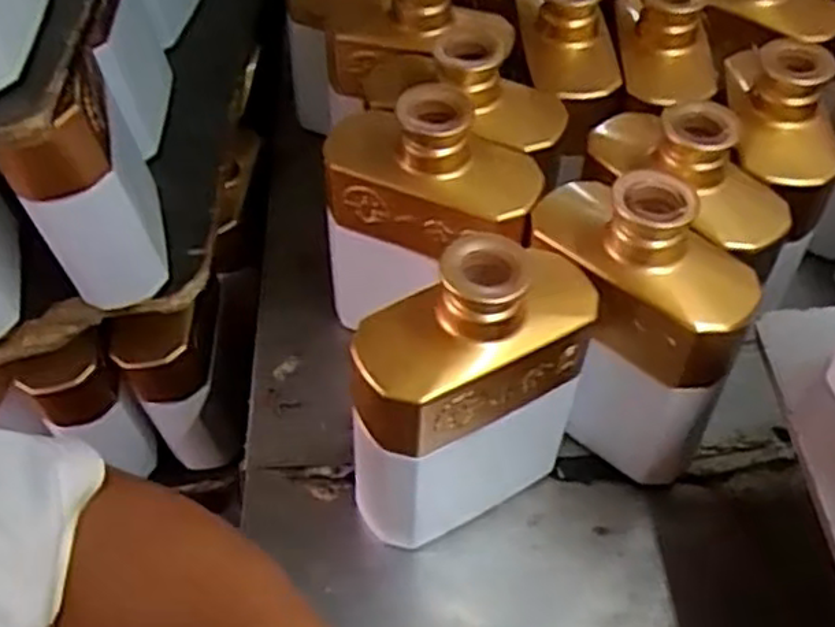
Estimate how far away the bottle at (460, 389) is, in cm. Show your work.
Opposite edges: (468, 232), (466, 523)
True size ≈ 13.8 cm
Apparent size = √((468 − 466)² + (523 − 232)²) = 291 px
Focal length ≈ 870 px
Depth = focal length × true size ÷ apparent size = 870 × 13.8 ÷ 291 = 41.3 cm
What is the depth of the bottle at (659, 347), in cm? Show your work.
Opposite edges: (645, 171), (645, 485)
True size ≈ 16.0 cm
Apparent size = 485 − 171 = 314 px
Depth = focal length × true size ÷ apparent size = 870 × 16.0 ÷ 314 = 44.3 cm
